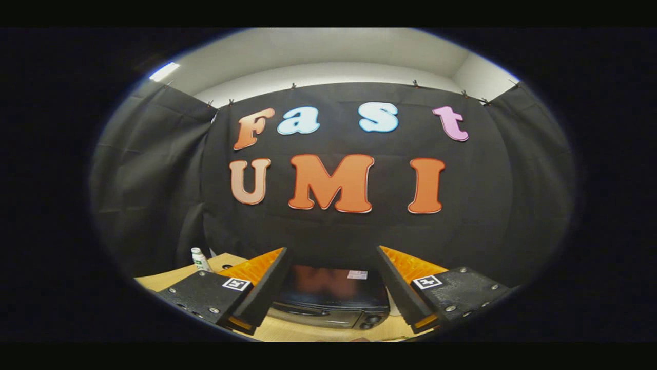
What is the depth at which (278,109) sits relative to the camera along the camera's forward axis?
0.874 metres

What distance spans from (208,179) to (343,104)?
3.486 ft

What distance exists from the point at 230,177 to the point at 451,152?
51.15 inches

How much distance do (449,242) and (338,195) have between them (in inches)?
25.59

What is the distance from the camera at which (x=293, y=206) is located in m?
0.826

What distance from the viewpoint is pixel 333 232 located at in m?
0.787

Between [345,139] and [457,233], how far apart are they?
31.63 inches

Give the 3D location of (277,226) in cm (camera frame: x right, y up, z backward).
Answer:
(-30.2, -21.2, -84.8)

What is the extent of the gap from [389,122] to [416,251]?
75.6 centimetres

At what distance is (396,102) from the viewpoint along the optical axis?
29.78 inches

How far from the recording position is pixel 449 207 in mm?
690

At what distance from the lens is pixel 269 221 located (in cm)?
85.9

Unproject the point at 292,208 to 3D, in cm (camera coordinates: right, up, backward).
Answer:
(-21.1, -9.9, -83.1)

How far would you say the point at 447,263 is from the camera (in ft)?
2.198

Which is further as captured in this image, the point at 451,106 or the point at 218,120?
the point at 218,120

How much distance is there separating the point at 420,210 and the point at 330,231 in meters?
0.446

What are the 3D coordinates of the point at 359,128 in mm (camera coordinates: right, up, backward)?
(126, 361, -782)

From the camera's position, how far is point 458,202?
682 millimetres

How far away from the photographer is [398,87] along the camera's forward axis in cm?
75.7
